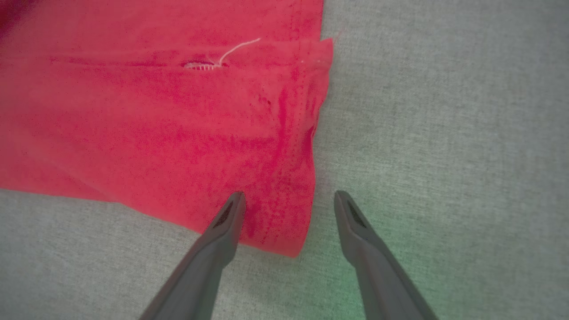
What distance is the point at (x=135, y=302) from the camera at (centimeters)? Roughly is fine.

12 cm

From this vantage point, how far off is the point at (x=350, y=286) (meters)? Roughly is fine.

0.11 m

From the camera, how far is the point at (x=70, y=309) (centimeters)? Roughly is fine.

13 cm

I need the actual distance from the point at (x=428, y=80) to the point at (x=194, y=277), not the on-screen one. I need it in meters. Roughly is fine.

0.15 m

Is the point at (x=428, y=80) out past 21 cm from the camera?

no

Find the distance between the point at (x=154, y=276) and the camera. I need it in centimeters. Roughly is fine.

12 cm

